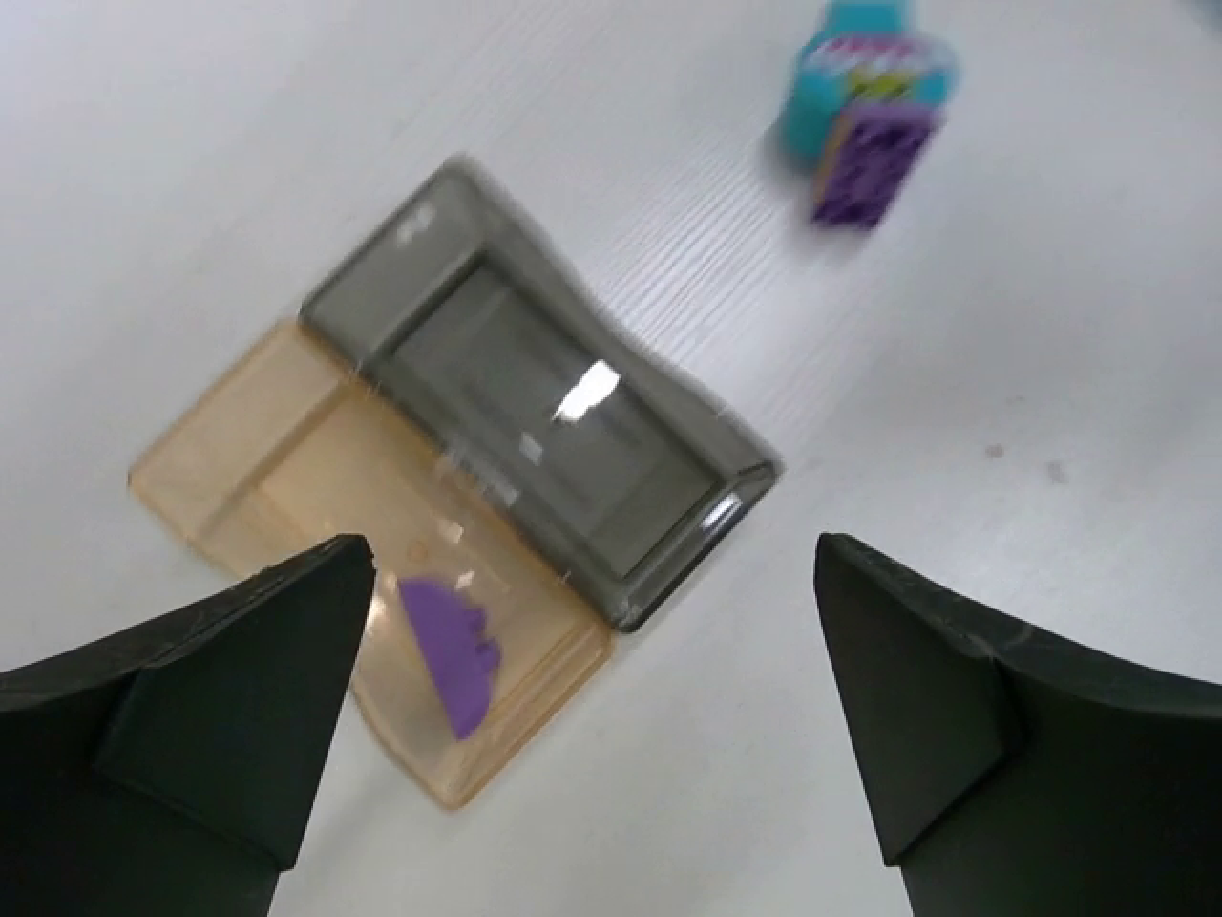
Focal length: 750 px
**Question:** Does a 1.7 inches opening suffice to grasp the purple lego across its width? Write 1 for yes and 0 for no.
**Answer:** 1

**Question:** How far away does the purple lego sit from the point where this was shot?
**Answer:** 10.8 inches

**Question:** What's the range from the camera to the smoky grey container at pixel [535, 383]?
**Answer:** 12.5 inches

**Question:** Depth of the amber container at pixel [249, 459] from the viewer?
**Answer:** 11.9 inches

